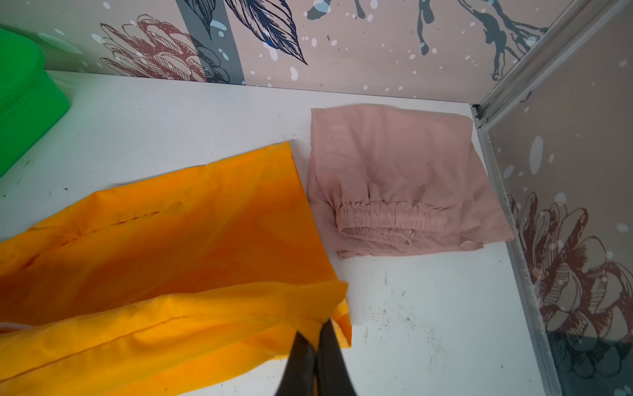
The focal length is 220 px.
range to the table near (x=428, y=326)	33.7 centimeters
range to the spot at pixel (x=319, y=338)	7.6 centimeters
range to the spot at pixel (x=551, y=55)	38.7 centimeters
range to the spot at pixel (x=157, y=100)	46.9 centimeters
range to the spot at pixel (x=74, y=289)	31.7 centimeters
range to the spot at pixel (x=272, y=200)	38.3 centimeters
the spot at pixel (x=110, y=150) compared to the spot at pixel (x=297, y=334), nearer	the spot at pixel (x=297, y=334)
